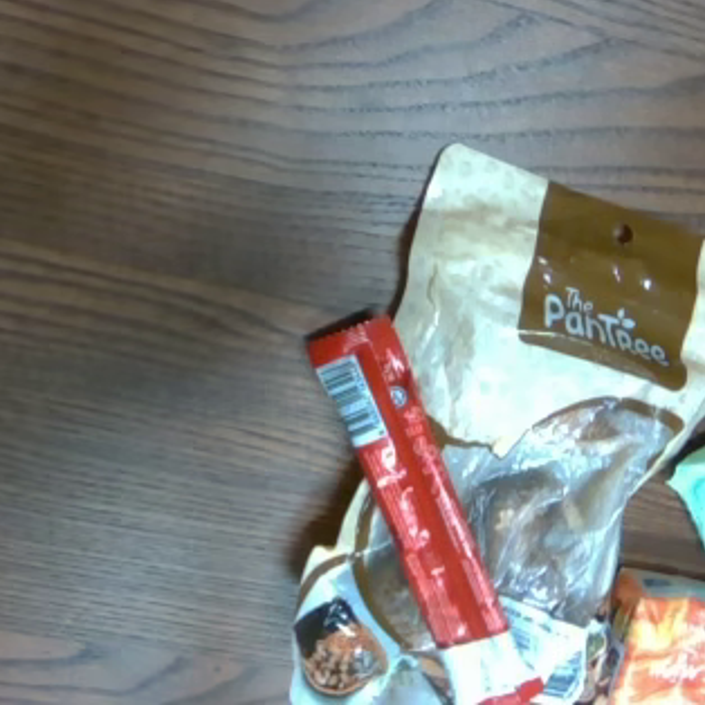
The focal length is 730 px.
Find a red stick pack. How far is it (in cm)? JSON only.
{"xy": [360, 358], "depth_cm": 26.9}
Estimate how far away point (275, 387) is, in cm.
28.3
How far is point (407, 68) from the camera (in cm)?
26.1
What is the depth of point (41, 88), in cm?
24.8
